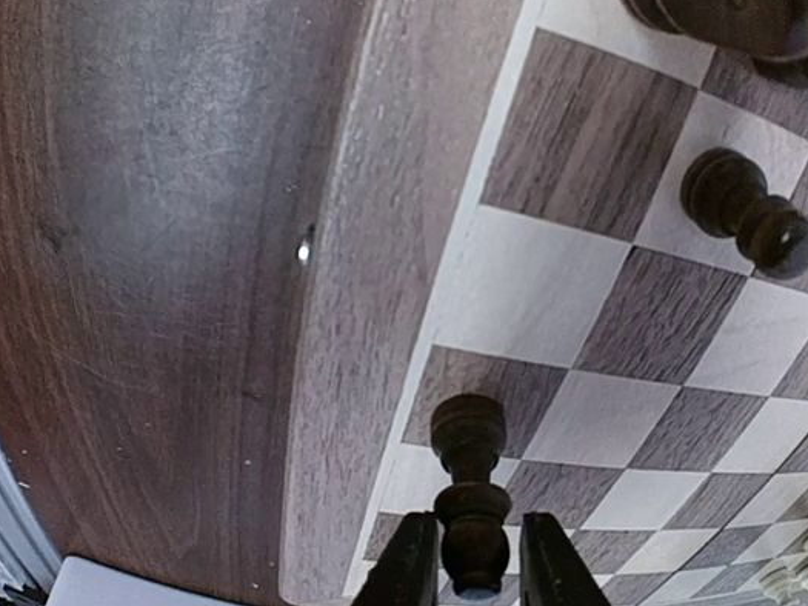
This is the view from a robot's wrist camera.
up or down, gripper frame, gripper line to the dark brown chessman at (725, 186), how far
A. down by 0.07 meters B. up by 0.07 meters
B
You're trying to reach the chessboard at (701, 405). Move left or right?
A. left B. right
B
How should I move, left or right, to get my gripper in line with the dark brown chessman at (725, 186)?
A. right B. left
A
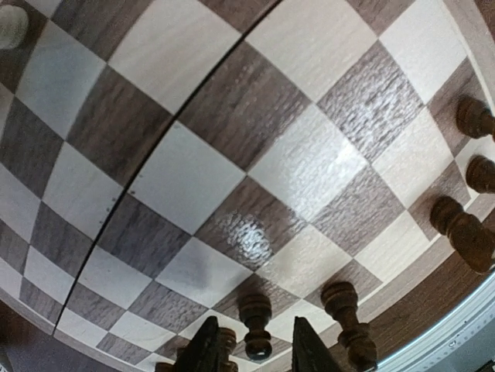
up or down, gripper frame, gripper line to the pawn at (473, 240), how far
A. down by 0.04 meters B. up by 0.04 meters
B
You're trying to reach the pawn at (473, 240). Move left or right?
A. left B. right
B
